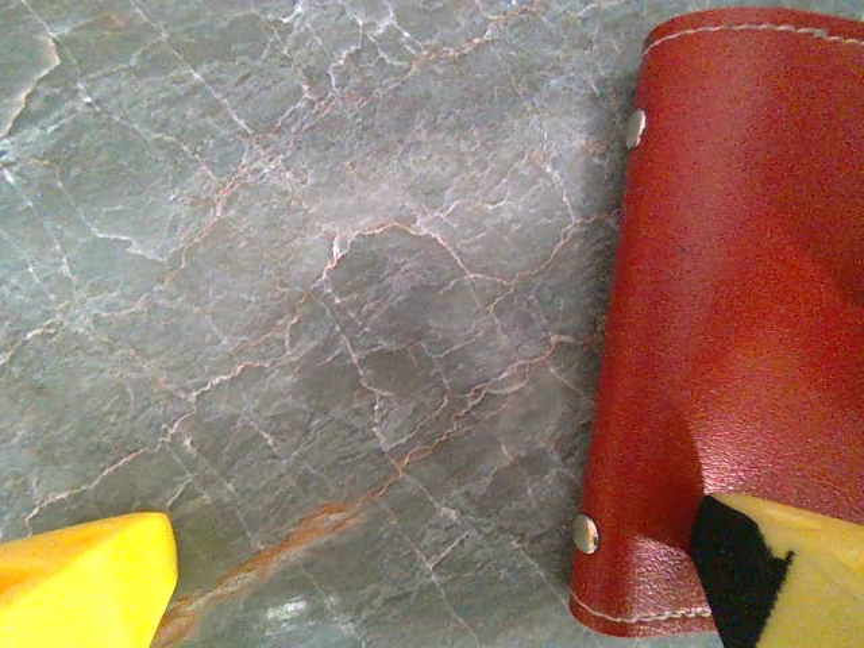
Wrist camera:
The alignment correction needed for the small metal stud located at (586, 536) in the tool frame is 2.8 cm right and 0.4 cm down.
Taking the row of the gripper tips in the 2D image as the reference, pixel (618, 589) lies below it.
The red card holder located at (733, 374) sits 8.8 cm from the camera.
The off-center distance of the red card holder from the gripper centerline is 5.0 cm right.
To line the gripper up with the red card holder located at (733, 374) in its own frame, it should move 5.0 cm right and 2.6 cm up.
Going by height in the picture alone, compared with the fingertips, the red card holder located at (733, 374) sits higher.
